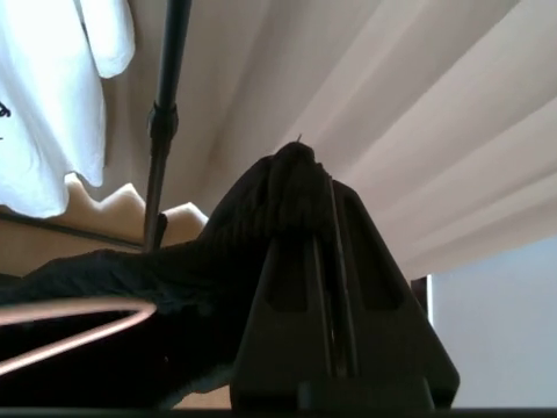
distance from camera to pixel <482, 77> ... 54.2 centimetres.
camera proximity pixel <59, 28> vs pixel <370, 195> ... Pixel <59, 28>.
pixel <389, 159>/pixel <164, 121> farther from lens ... Pixel <389, 159>.
pixel <164, 121> distance from pixel <465, 254> ... 107.2 centimetres.
farther from viewpoint pixel <465, 254> vs pixel <174, 123> ... Pixel <465, 254>.
Euclidean pixel <370, 195>–pixel <389, 159> ... 17.9 centimetres.
